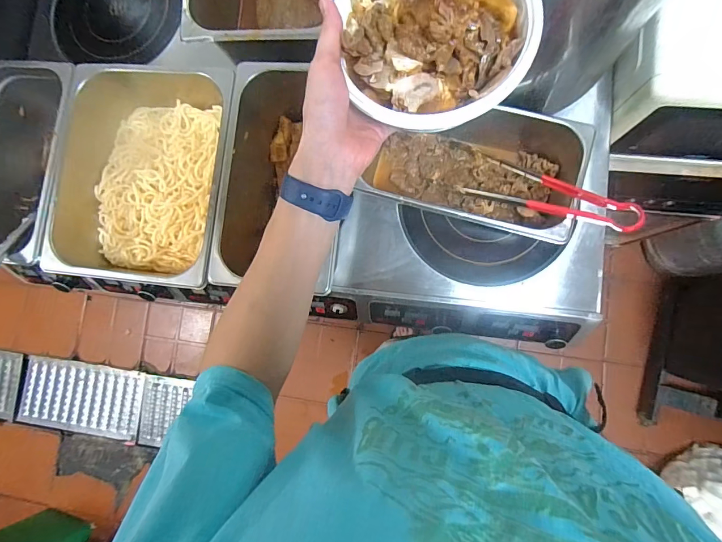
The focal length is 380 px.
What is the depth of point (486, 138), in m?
0.543
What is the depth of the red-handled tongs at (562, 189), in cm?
53.2
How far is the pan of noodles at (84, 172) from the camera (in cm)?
60.6
